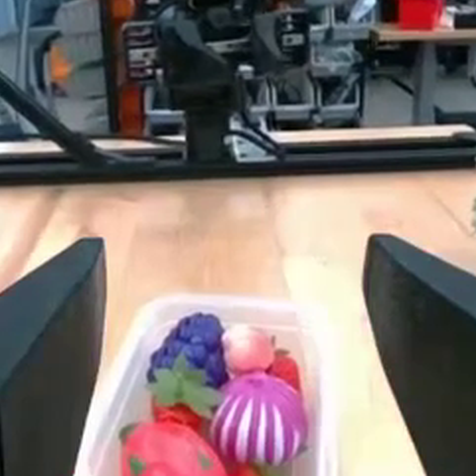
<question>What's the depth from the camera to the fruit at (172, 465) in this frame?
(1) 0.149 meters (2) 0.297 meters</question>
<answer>2</answer>
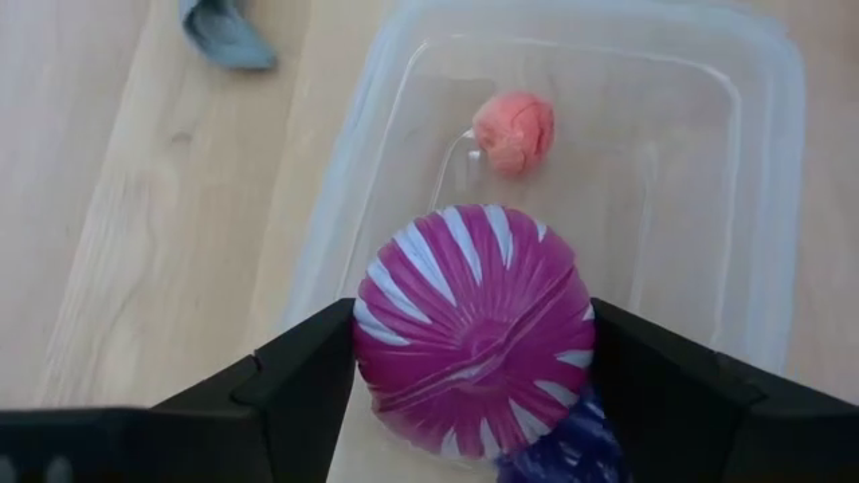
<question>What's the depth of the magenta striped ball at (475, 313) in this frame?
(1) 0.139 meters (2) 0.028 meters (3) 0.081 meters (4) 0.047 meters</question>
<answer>3</answer>
